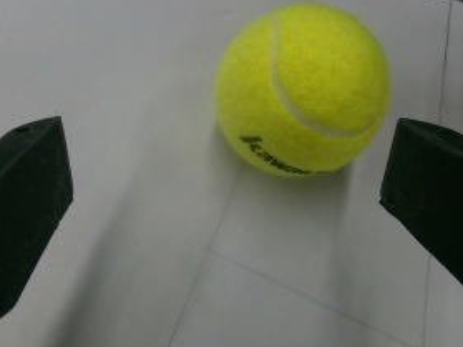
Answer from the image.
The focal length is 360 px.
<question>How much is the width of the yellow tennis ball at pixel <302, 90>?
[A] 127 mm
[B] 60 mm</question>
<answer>[B] 60 mm</answer>
